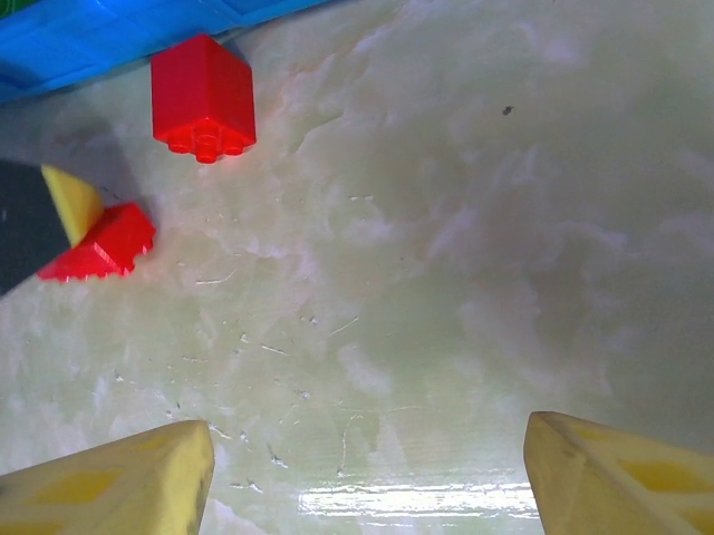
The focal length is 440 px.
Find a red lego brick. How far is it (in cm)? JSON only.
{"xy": [202, 84], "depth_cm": 17.7}
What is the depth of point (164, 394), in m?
0.217
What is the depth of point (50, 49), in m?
0.191
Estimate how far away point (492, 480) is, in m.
0.150
